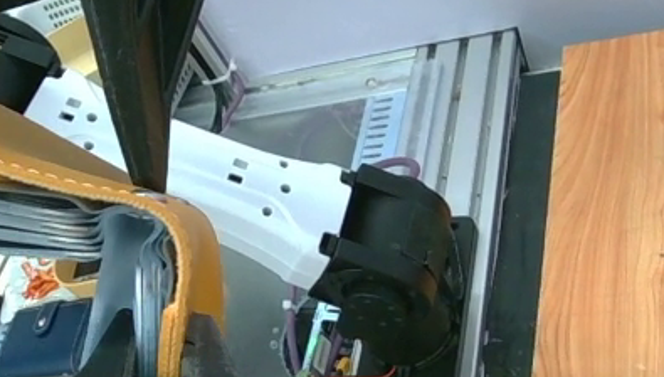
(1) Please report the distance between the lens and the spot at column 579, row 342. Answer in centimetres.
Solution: 49.0 cm
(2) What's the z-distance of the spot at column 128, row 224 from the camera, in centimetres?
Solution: 13.1 cm
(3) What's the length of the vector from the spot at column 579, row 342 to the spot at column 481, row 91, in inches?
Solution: 10.0 in
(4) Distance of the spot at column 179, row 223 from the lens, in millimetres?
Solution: 119 mm
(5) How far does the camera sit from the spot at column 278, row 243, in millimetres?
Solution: 418 mm
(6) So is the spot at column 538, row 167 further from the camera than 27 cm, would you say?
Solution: Yep
